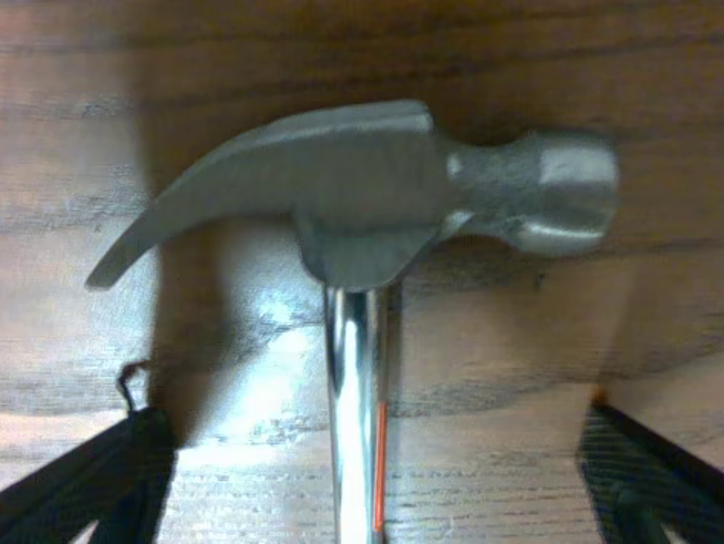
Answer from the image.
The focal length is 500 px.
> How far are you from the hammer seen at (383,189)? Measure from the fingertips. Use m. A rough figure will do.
0.06 meters.
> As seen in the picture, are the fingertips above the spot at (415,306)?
No.
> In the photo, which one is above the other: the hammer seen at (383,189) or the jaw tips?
The hammer seen at (383,189).
